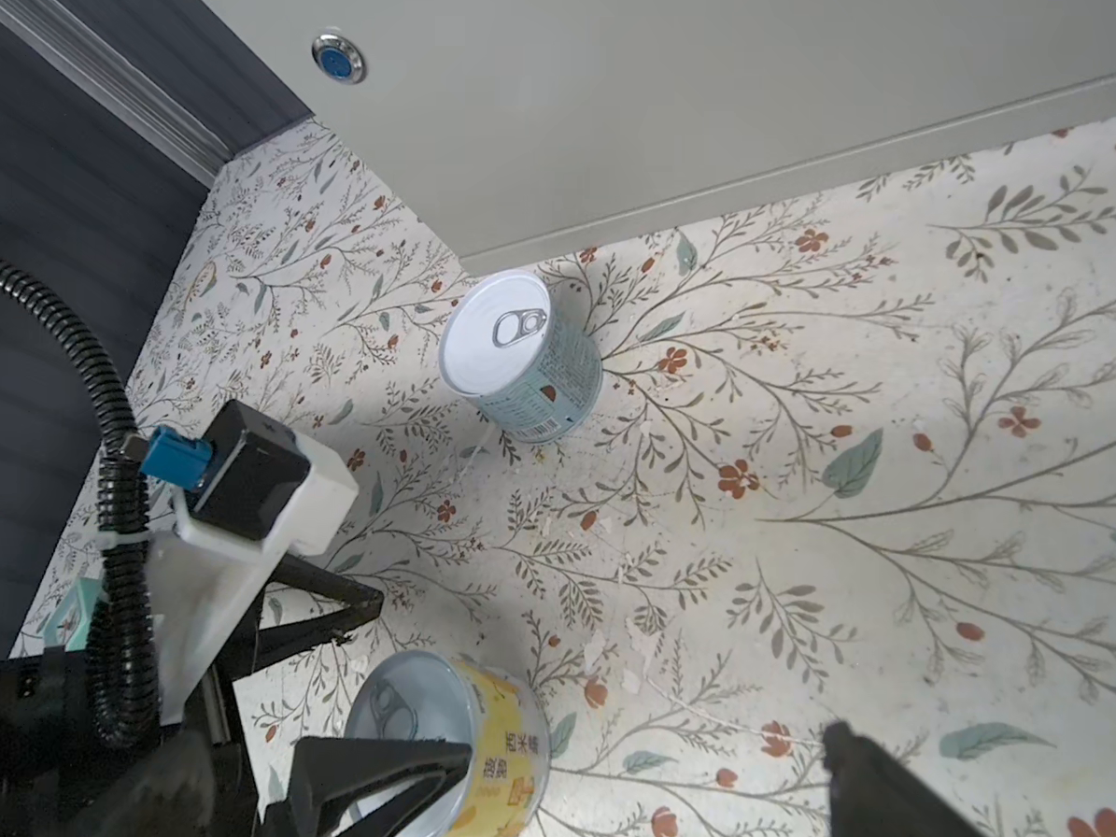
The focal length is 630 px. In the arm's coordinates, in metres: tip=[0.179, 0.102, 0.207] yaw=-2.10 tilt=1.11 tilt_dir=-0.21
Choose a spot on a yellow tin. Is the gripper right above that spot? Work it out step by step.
Yellow tin: at (505, 766)
Spot straight below the gripper: (798, 799)
Gap right in the picture ≈ -0.109 m
Gap up in the picture ≈ 0.014 m
Picture right, in the arm's axes = (cos(yaw), sin(yaw)) = (cos(-2.10), sin(-2.10)) = (-0.505, -0.863)
Picture up, in the arm's axes = (-sin(yaw), cos(yaw)) = (0.863, -0.505)
Move = gap right * picture right + gap up * picture up = -0.109 * (-0.505, -0.863) + 0.014 * (0.863, -0.505) = (0.067, 0.087) m
Goal = tip + move = (0.179, 0.102) + (0.067, 0.087) = (0.246, 0.189) m
Length of the move = sqrt(0.067^2 + 0.087^2) = 0.110 m
Lined up (within 0.02 m)? 0.110 >= 0.02, so no
